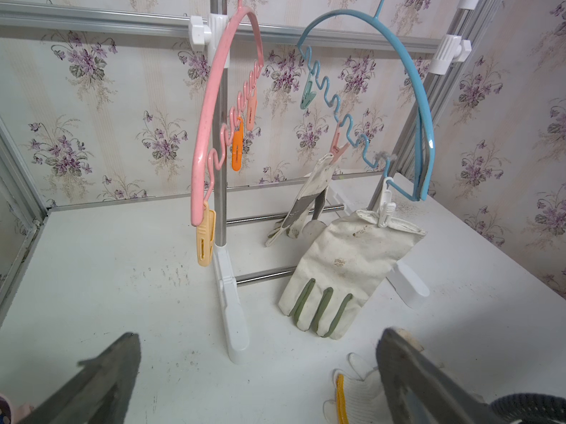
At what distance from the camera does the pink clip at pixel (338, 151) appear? Approximately 43.9 cm.
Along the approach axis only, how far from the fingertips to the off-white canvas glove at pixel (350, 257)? Approximately 26.8 cm.
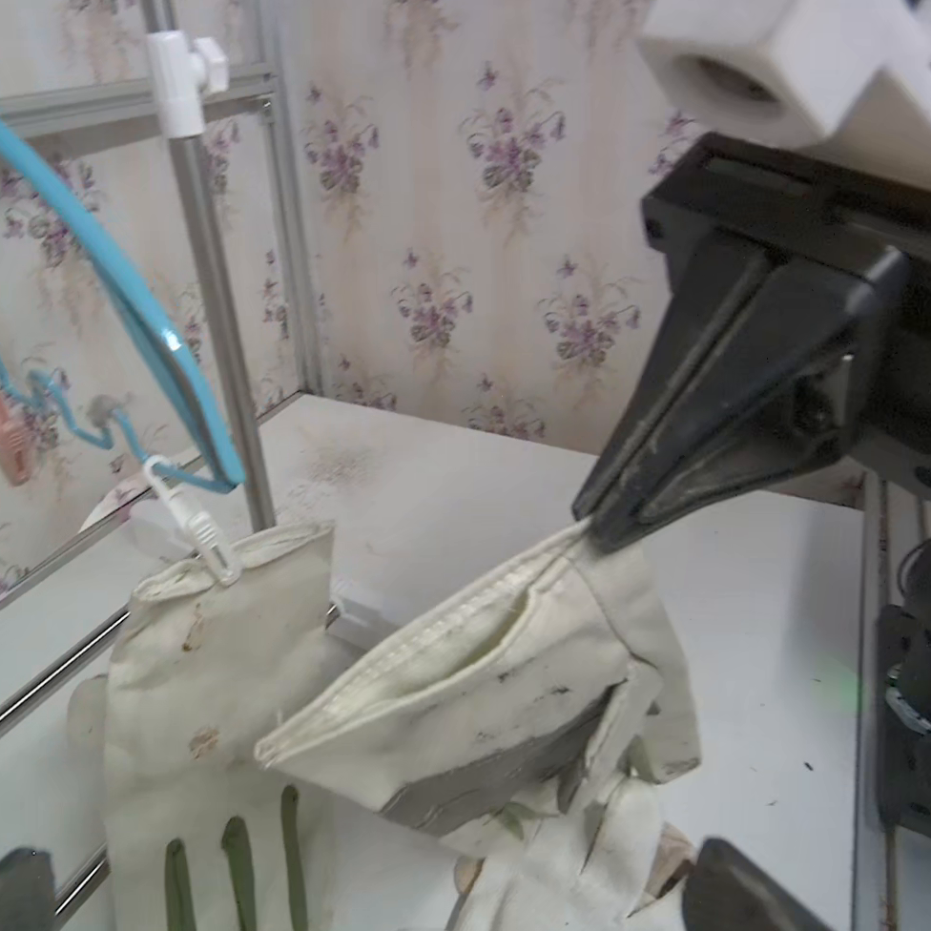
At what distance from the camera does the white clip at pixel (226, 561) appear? Approximately 32.1 cm.
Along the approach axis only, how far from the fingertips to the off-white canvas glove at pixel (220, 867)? Approximately 17.8 cm.
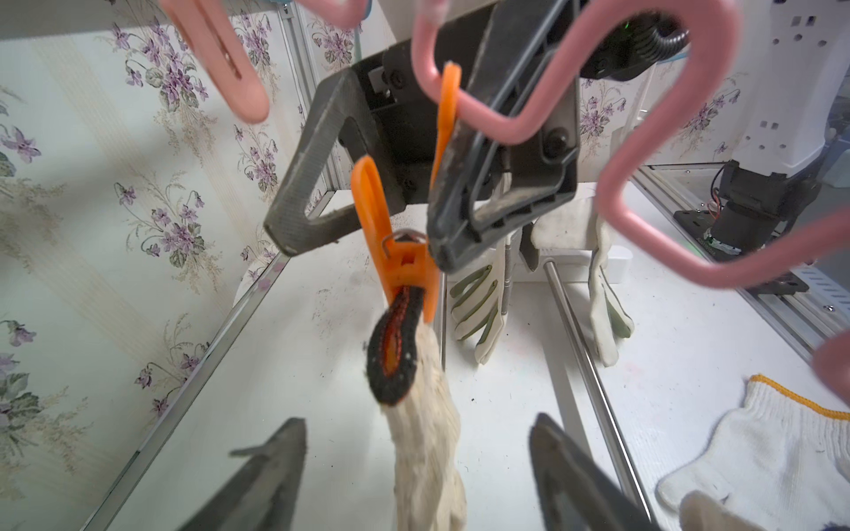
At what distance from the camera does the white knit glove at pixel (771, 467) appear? Approximately 25.6 cm.
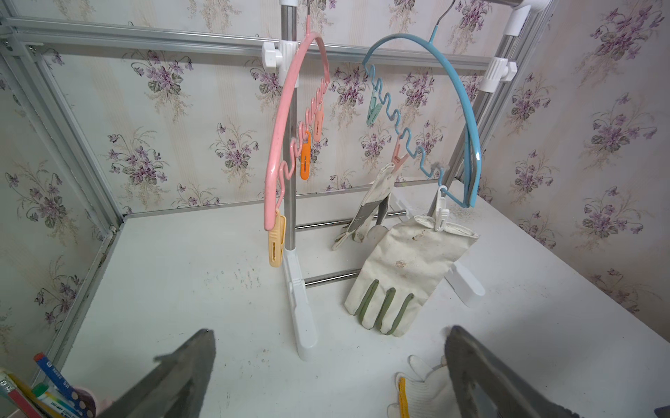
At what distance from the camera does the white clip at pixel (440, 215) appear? Approximately 37.2 cm.
